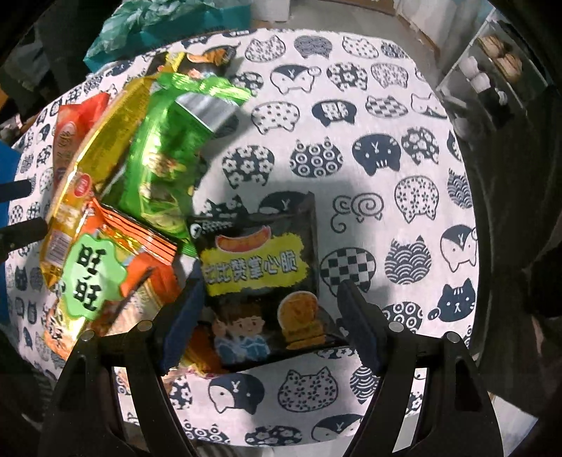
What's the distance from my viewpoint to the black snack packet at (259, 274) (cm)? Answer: 11.5 cm
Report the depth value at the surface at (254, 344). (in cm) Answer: 10.6 cm
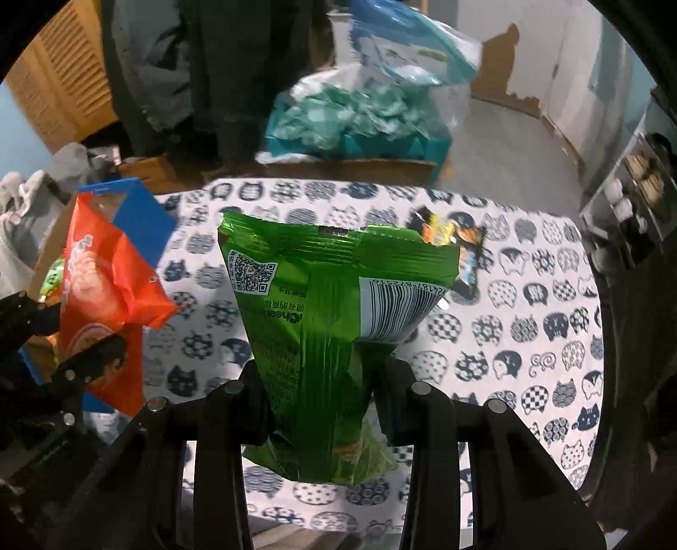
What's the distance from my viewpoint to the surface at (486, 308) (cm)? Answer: 26.1 cm
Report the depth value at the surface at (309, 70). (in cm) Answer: 47.2 cm
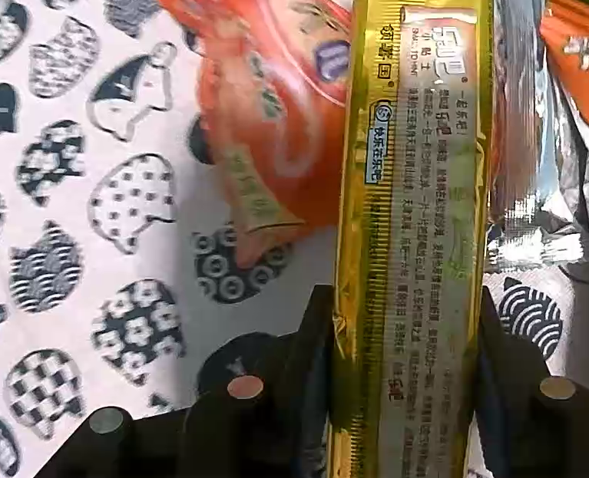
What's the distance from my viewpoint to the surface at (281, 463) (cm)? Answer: 7.0 cm
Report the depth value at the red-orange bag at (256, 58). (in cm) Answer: 14.4 cm
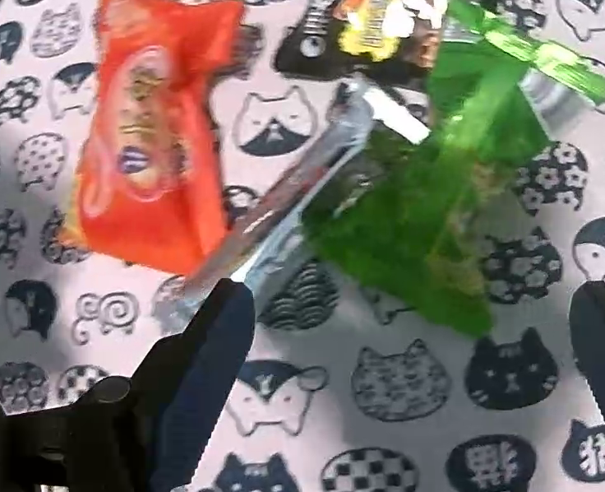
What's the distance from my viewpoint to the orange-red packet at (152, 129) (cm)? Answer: 21.9 cm
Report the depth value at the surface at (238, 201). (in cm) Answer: 25.0 cm
